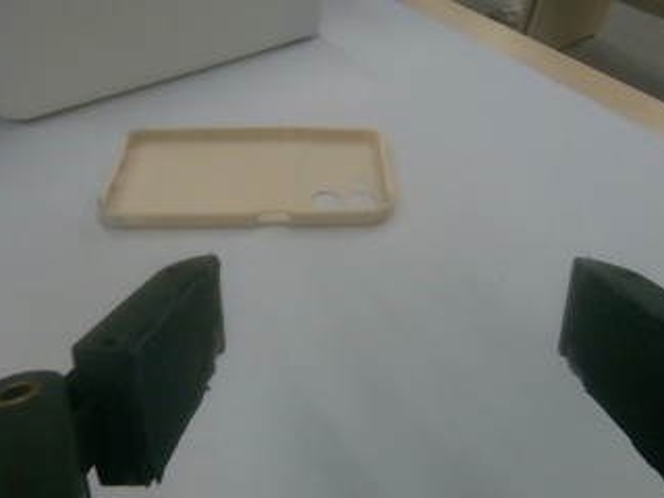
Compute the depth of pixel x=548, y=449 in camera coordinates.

about 0.182 metres

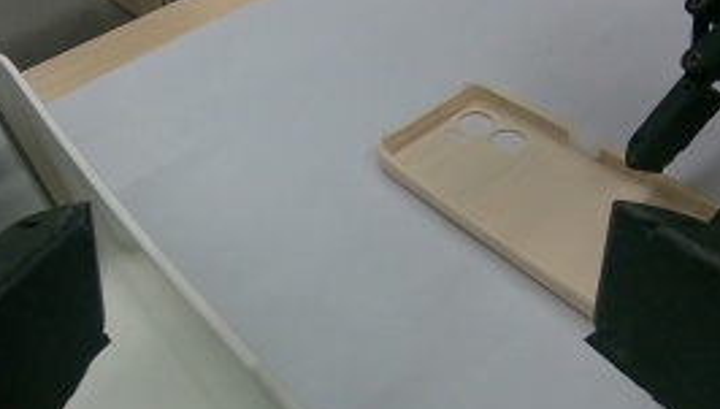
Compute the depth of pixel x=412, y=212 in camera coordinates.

about 0.281 metres

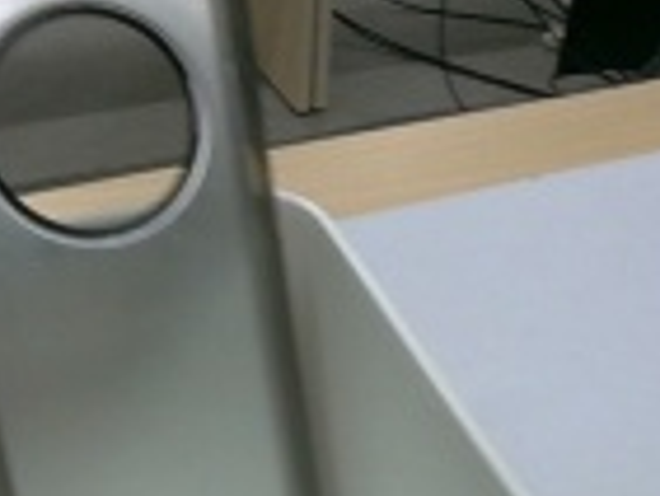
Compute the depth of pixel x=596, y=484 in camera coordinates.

about 0.315 metres

